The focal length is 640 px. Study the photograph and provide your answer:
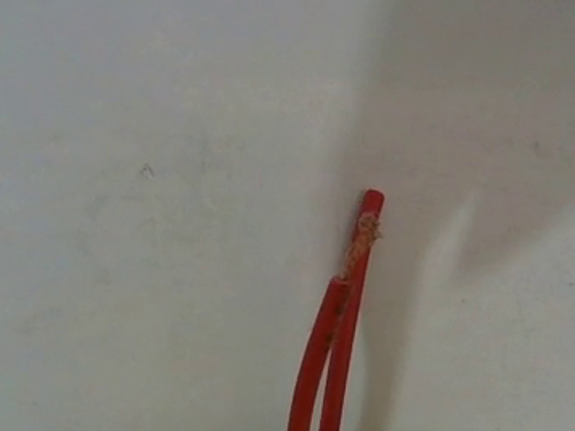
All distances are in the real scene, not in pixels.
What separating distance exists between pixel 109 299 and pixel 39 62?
0.119 feet

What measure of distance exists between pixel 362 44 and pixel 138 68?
0.035 metres

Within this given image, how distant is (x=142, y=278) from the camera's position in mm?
98

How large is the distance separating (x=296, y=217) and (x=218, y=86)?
2.3 cm

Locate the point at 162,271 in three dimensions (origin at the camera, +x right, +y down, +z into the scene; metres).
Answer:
(-0.019, 0.009, 0.098)

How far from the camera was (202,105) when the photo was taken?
9.7cm

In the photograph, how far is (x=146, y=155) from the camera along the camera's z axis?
0.096 metres

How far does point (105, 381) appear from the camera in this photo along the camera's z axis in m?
0.098

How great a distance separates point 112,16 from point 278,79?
1.02 inches

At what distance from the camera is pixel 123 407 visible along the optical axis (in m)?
0.099

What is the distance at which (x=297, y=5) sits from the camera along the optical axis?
0.322 feet

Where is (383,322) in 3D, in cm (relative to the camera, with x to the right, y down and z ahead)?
(1.6, 1.8, 10.4)

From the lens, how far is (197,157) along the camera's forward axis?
98mm

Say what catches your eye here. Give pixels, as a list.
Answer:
- doubled red cable (341, 310)

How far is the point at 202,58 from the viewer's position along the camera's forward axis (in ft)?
0.317
